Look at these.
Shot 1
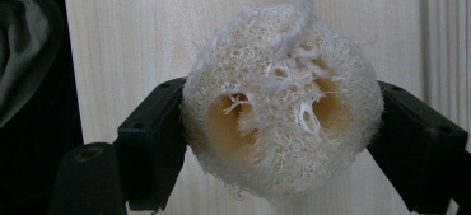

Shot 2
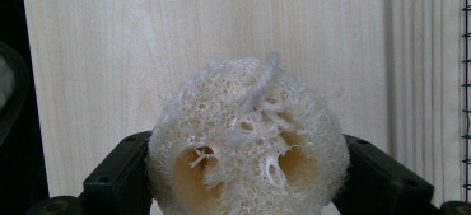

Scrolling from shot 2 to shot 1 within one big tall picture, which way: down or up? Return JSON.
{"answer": "down"}
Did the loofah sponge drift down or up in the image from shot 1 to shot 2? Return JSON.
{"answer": "down"}
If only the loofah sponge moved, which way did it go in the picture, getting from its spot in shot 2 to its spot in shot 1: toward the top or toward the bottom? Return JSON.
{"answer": "toward the top"}
